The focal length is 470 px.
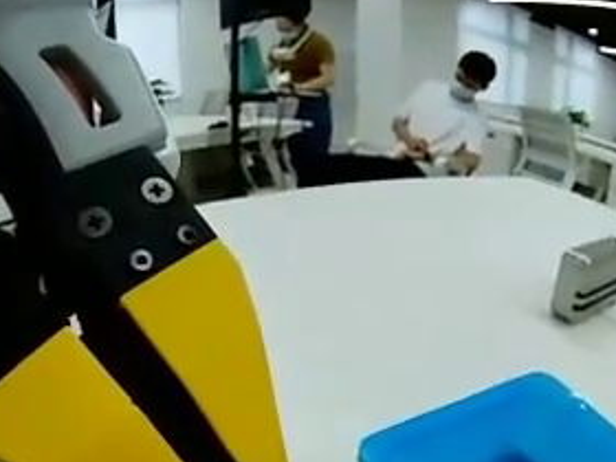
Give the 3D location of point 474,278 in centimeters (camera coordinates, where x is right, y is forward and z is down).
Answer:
(17.4, 46.7, 4.3)

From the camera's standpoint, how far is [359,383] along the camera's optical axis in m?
0.294

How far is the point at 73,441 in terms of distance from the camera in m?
0.051

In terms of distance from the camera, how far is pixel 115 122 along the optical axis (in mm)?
81

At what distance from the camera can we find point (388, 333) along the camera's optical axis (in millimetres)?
357

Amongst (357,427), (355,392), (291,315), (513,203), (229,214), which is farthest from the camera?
(513,203)

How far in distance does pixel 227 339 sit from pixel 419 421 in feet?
0.468

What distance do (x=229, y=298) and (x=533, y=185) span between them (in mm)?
1081

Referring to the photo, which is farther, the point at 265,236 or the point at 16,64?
the point at 265,236

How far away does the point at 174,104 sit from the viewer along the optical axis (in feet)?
13.766

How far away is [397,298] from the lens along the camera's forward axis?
16.48 inches

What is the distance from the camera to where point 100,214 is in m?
0.071

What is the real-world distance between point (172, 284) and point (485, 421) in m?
0.188

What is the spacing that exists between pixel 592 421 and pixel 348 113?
4510 mm

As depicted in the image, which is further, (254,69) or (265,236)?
(254,69)

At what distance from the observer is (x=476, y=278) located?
467 millimetres

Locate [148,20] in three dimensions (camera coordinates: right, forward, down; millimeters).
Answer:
(-1450, 3959, -2116)

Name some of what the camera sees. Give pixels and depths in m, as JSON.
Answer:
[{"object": "small grey metal block", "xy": [590, 278], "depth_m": 0.365}]
